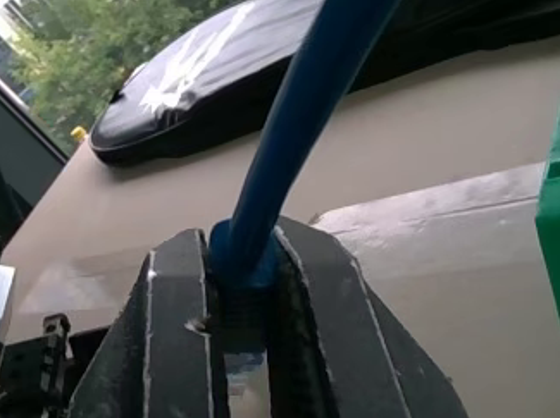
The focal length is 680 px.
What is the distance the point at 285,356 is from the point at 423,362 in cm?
1.5

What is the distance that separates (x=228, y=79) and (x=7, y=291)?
32.7 centimetres

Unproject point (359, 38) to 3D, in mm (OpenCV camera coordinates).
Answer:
(7, -16, 65)

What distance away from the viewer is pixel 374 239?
13.86 inches

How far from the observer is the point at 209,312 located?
73 millimetres

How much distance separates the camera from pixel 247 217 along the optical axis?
0.079 m

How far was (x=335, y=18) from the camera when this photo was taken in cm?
6.5

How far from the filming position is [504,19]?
430 millimetres

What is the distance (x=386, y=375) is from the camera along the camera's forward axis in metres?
0.069

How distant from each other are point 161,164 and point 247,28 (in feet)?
0.532

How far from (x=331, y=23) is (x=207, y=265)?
34 millimetres

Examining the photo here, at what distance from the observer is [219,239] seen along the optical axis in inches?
3.36

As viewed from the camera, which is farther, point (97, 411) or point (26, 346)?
point (26, 346)

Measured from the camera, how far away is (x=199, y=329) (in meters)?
0.070

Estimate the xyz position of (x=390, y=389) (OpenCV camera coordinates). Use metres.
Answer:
(0.010, 0.017, 0.068)

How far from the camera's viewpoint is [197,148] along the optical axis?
0.591 metres

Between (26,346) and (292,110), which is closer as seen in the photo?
(292,110)

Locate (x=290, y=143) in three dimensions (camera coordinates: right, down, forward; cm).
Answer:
(0.1, -0.7, 7.2)

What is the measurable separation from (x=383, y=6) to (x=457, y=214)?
0.277m

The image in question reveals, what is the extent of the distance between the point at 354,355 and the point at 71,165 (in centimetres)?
72.7
